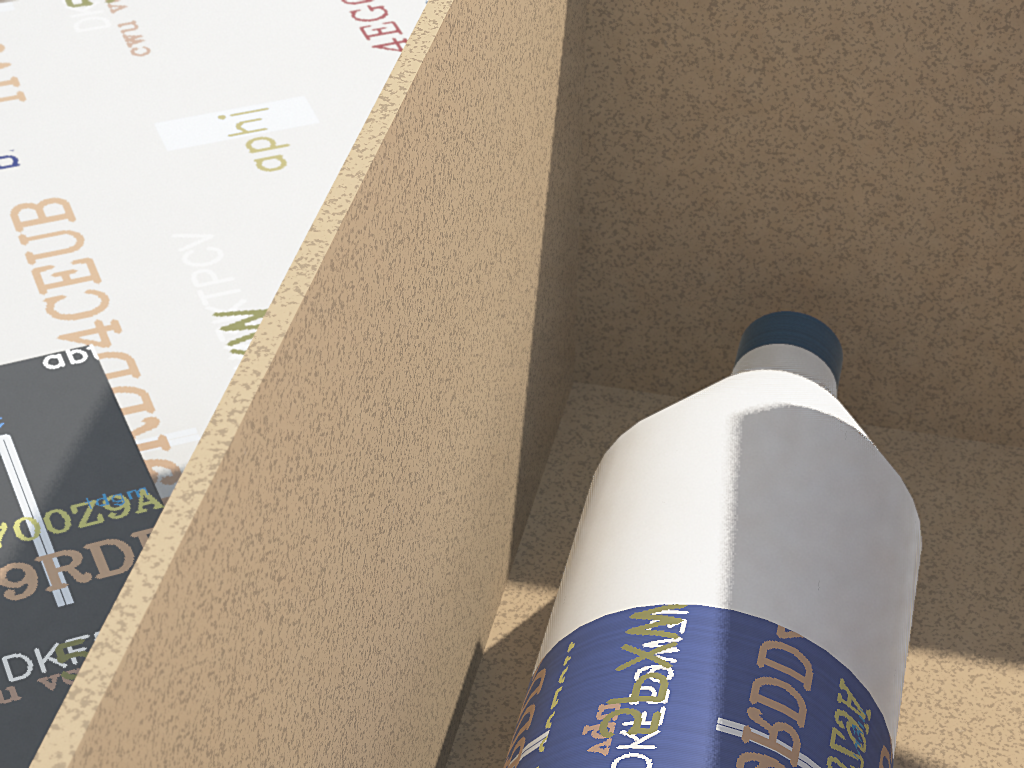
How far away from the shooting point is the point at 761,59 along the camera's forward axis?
0.654 m

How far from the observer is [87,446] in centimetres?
65.7

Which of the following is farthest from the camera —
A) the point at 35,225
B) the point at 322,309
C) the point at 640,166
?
the point at 35,225

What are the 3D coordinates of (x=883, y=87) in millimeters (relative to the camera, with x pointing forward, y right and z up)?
(651, 103, 82)

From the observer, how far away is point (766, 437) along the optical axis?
0.579 meters

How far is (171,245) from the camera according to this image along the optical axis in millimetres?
800

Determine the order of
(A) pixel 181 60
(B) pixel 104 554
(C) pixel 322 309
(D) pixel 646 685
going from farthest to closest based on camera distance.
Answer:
(A) pixel 181 60 > (B) pixel 104 554 > (D) pixel 646 685 > (C) pixel 322 309

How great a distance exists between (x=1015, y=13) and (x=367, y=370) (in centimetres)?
25.4

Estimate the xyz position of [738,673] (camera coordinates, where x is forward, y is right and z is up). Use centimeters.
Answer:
(51.6, 5.0, -6.3)

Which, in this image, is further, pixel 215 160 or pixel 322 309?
pixel 215 160

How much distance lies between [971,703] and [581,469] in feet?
0.458

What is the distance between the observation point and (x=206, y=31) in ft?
2.997

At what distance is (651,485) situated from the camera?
574 millimetres

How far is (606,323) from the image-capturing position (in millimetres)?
722

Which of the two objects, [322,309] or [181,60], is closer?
[322,309]

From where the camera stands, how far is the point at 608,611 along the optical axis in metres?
0.541

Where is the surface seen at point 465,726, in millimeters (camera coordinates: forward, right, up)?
(622, -12, -90)

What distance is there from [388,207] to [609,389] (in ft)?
0.941

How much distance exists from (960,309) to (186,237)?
26.9cm

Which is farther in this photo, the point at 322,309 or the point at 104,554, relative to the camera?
the point at 104,554

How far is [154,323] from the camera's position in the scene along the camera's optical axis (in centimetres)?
76.5

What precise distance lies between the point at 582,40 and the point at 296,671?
0.272 m

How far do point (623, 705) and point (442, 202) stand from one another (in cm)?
11.5
